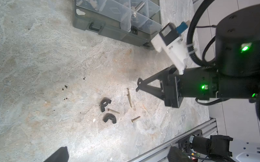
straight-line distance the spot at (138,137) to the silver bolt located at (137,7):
404 millimeters
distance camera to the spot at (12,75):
184 millimeters
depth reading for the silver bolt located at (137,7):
391 millimeters
